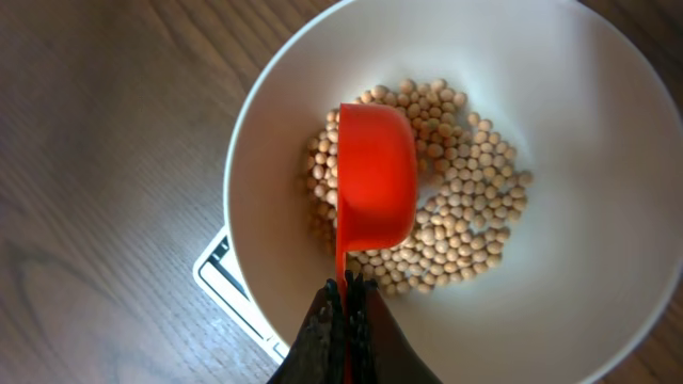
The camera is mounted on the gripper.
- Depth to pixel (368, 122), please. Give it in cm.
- 12.6 cm
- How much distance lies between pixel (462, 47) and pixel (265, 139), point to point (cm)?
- 9.9 cm
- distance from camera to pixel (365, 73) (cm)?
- 17.3 cm
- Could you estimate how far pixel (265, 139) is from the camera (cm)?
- 15.1 cm
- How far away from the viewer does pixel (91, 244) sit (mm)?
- 267 mm
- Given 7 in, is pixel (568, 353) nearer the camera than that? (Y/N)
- Y
